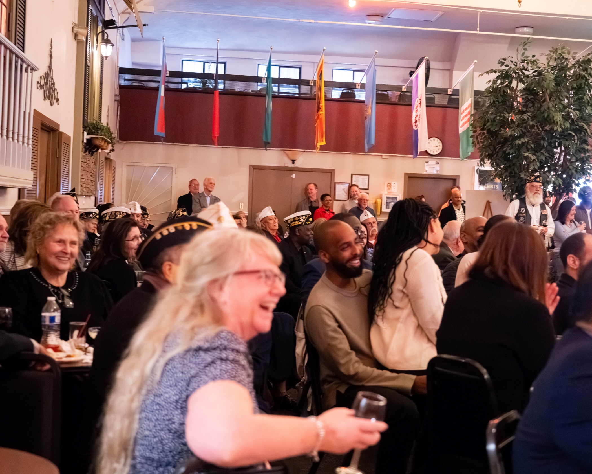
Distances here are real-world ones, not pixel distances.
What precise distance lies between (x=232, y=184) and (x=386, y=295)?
1018 cm

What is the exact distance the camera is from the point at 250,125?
42.4 ft

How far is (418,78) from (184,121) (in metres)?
4.80

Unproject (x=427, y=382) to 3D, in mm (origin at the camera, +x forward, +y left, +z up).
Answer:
(2422, -516, -569)

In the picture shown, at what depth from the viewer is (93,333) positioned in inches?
120

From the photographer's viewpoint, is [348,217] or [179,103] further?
[179,103]

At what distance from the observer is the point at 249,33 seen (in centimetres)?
1505

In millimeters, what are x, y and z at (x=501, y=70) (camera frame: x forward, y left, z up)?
(8930, -2974, 2400)

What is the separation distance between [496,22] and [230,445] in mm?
14094

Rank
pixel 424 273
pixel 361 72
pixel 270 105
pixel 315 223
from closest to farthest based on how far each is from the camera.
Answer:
1. pixel 424 273
2. pixel 315 223
3. pixel 270 105
4. pixel 361 72

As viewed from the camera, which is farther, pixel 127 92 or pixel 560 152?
pixel 127 92

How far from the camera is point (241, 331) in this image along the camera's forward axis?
1.37 meters

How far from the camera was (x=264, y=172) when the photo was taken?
13.1m

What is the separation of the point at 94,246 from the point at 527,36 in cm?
1175

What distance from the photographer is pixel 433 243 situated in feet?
10.9

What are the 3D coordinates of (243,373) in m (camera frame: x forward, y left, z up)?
(1.28, 0.11, -0.28)

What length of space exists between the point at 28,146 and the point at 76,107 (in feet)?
11.4

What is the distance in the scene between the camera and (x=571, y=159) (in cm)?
881

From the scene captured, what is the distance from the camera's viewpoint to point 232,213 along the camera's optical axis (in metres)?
11.7

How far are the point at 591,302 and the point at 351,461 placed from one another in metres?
0.78

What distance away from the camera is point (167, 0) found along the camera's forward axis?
13.1m

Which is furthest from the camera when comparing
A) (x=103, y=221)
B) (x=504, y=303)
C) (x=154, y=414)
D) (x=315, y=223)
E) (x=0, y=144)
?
(x=103, y=221)
